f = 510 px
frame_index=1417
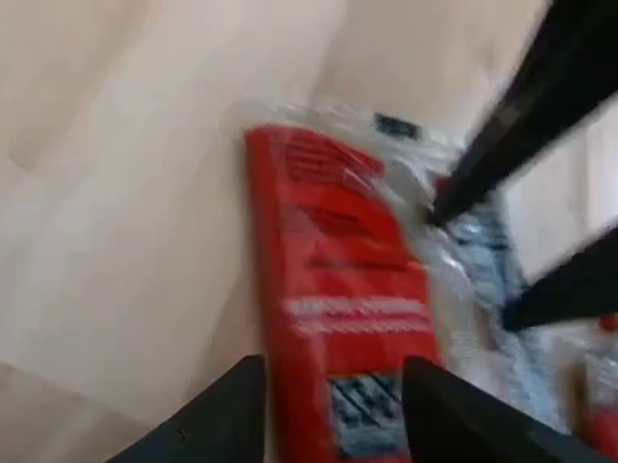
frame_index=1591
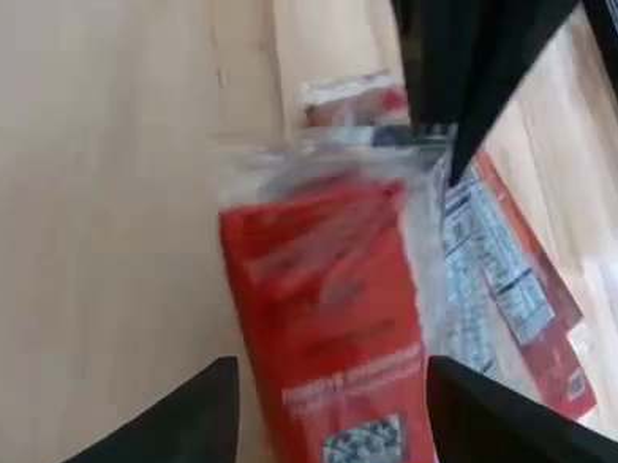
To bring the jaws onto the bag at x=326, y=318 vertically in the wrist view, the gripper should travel 0.3 inches up.
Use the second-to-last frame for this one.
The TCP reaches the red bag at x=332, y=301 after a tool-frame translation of 0.0 inches left, 0.5 inches up and 0.4 inches forward.
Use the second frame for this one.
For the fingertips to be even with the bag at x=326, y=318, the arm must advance 0.5 inches.
